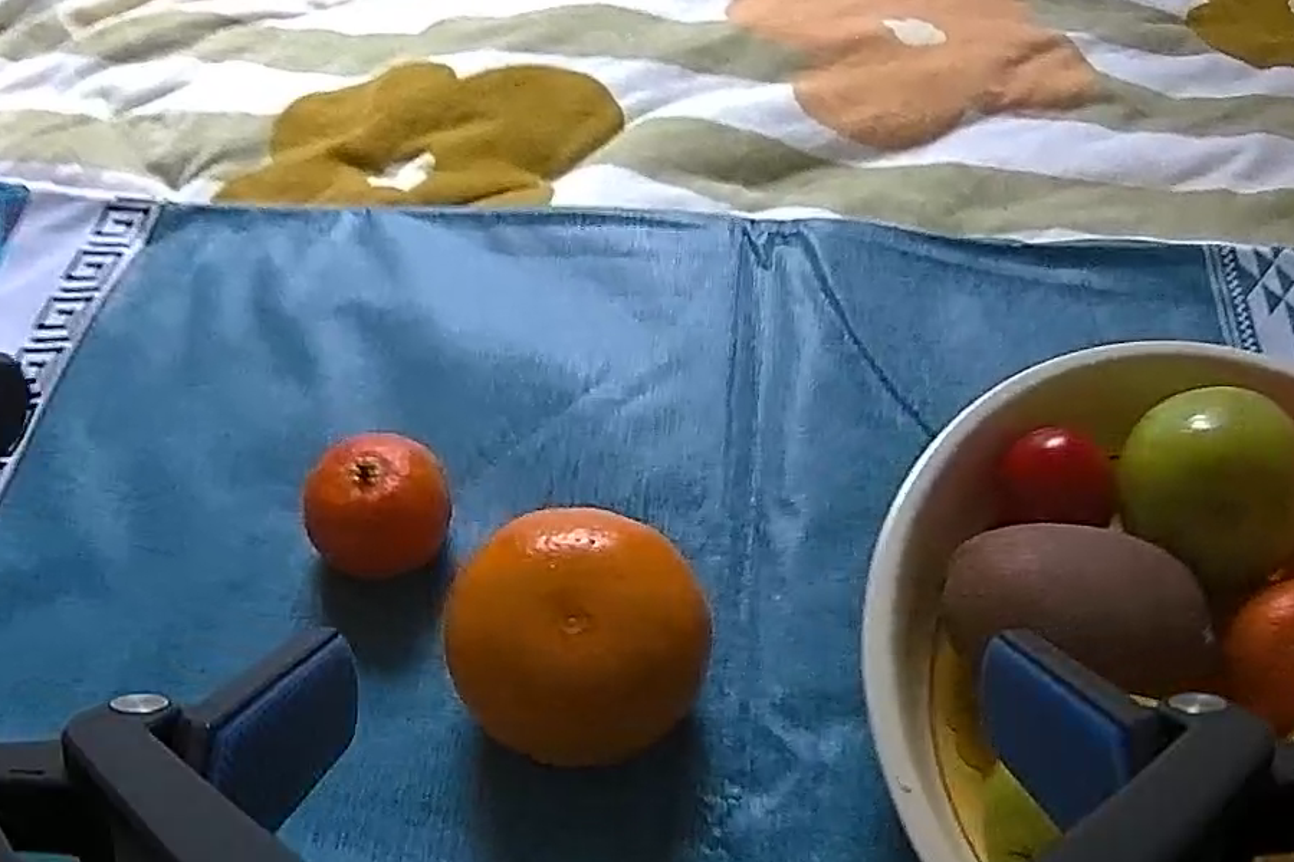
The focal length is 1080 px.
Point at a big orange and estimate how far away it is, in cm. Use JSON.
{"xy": [578, 618], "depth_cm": 21.7}
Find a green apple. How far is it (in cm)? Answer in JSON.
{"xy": [1209, 469], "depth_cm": 23.3}
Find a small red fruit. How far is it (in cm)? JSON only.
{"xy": [1050, 474], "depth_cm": 25.4}
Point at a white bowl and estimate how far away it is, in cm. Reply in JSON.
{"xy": [1097, 391], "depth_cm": 27.5}
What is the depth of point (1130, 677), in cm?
21.2
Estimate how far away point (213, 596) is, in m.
0.267
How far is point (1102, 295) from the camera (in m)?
0.344
